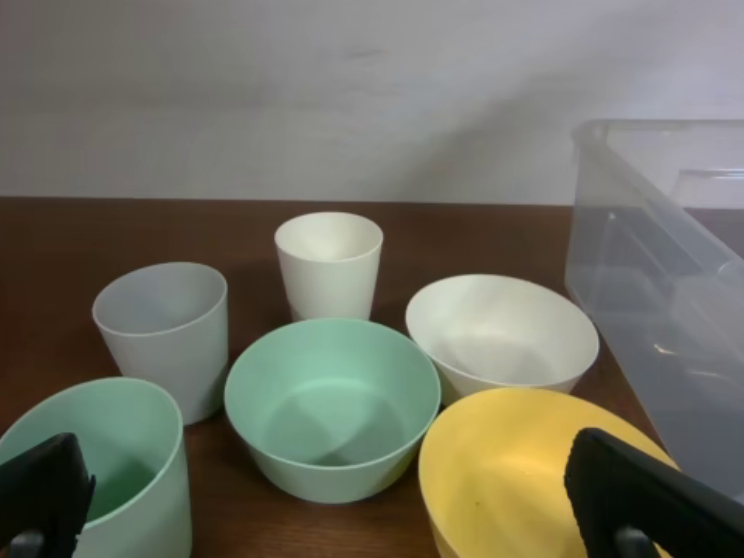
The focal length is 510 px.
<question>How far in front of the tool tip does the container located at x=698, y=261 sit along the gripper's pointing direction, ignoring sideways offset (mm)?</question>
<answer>140 mm</answer>
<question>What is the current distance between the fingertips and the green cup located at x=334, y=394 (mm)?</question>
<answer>239 mm</answer>
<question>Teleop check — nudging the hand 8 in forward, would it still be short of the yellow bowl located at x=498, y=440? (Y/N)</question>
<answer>N</answer>
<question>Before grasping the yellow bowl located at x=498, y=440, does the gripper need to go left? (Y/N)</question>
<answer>N</answer>
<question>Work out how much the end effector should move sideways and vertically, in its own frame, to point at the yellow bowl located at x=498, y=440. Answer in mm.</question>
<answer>right 92 mm and down 130 mm</answer>
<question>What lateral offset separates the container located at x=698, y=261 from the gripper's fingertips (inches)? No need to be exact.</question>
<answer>right 7 in</answer>
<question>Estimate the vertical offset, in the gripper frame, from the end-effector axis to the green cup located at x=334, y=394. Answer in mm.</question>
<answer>down 141 mm</answer>
